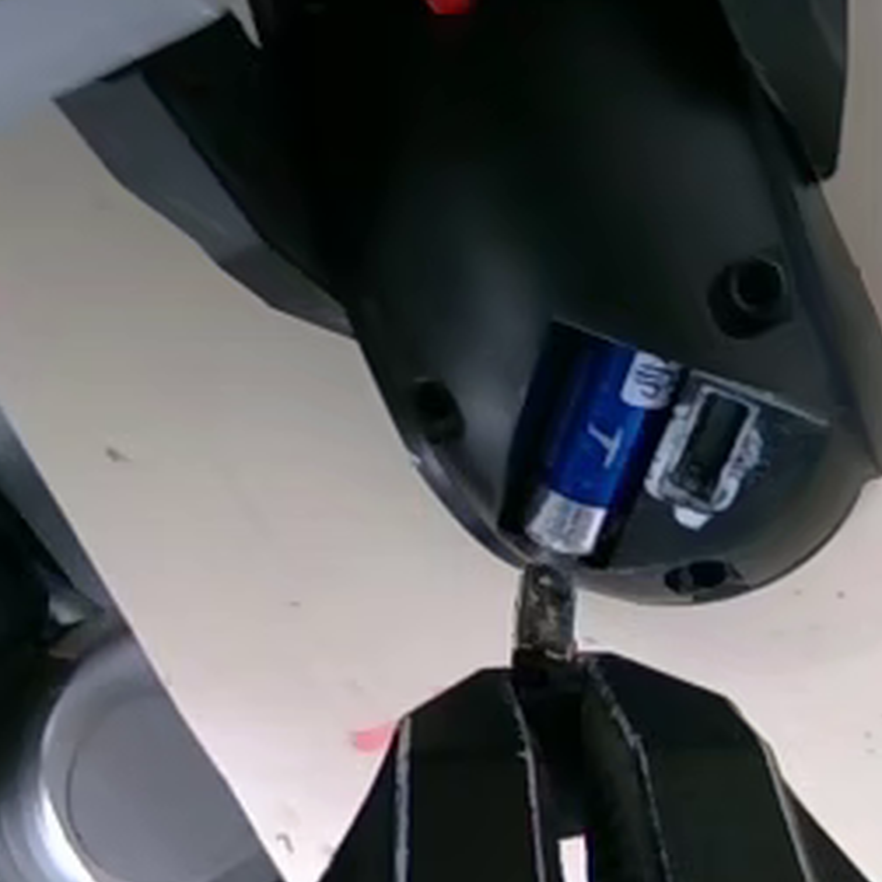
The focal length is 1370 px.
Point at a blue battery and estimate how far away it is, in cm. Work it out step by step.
Position in the image: (617, 393)
Endpoints: (549, 432), (637, 467)
Size in pixels = √((637 − 549)² + (467 − 432)²) = 95 px
Actual size ≈ 1.1 cm
Depth = focal length × actual size ÷ size in pixels = 1370 × 1.1 ÷ 95 = 15.9 cm
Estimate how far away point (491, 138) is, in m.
0.154
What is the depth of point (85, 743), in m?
0.397
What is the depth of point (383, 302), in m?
0.168
